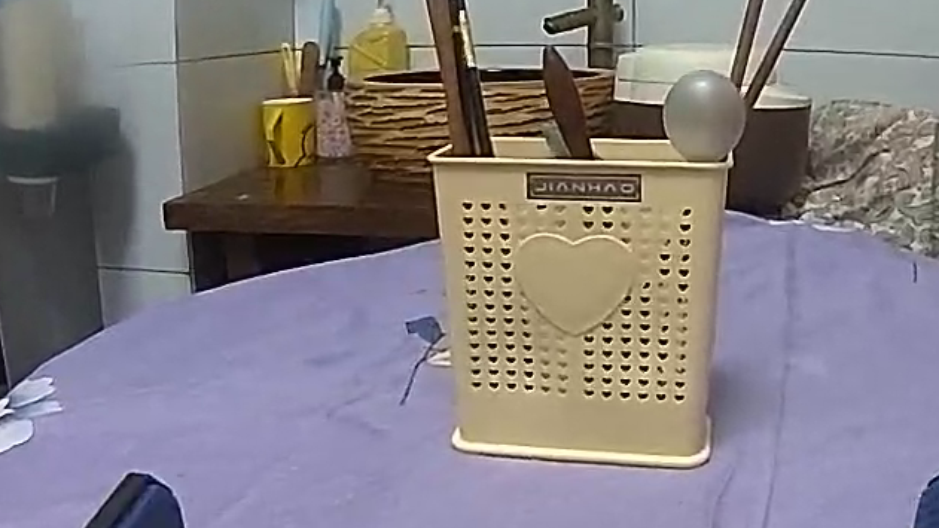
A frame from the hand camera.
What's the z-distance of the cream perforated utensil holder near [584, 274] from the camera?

About 16.8 inches.

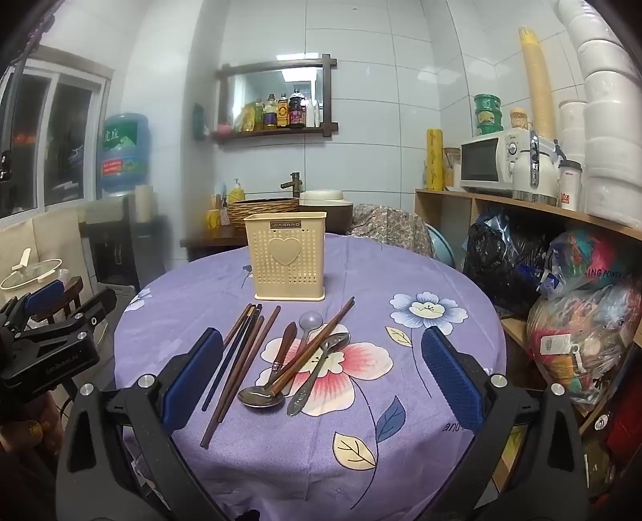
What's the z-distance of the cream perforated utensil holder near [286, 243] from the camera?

About 16.4 inches.

